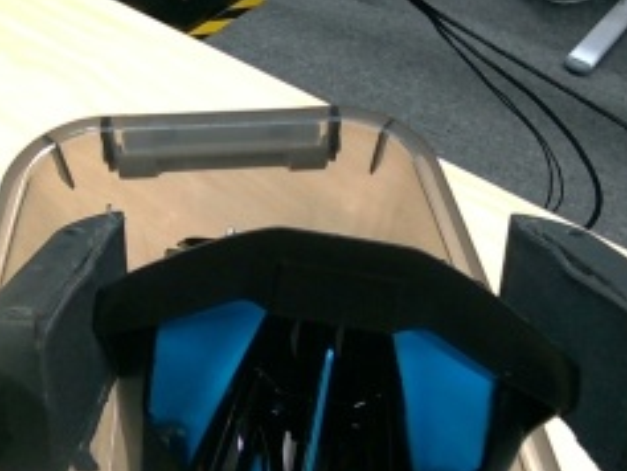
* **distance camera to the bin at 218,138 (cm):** 24
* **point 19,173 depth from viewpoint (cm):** 21
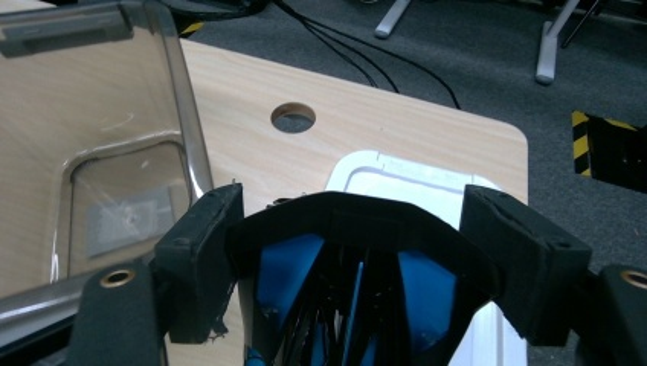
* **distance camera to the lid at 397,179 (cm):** 32
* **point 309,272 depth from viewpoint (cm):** 8
